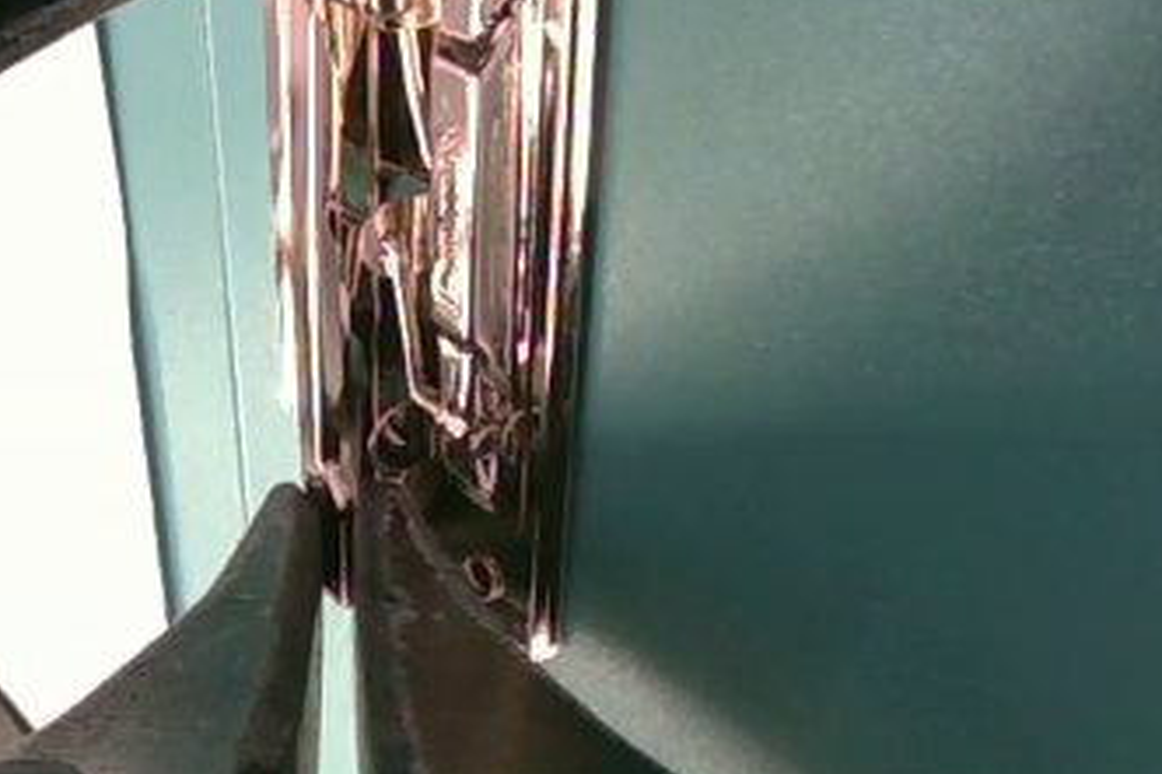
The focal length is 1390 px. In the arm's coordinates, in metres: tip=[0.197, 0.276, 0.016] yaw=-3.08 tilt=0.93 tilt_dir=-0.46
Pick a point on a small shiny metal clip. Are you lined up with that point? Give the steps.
Small shiny metal clip: at (428, 19)
Going straight down, the gripper lands at: (411, 471)
Offset right in the picture ≈ 0.006 m
Offset up in the picture ≈ 0.053 m
Picture right, in the arm's axes = (cos(yaw), sin(yaw)) = (cos(-3.08), sin(-3.08)) = (-0.998, -0.062)
Picture up, in the arm's axes = (-sin(yaw), cos(yaw)) = (0.062, -0.998)
Move = offset right × picture right + offset up × picture up = 0.006 × (-0.998, -0.062) + 0.053 × (0.062, -0.998) = (-0.003, -0.053) m
Target = tip + move = (0.197, 0.276) + (-0.003, -0.053) = (0.194, 0.223) m
Length of the move = √((-0.003)² + (-0.053)²) = 0.053 m
Lined up (within 0.02 m)? 0.053 ≥ 0.02, so no
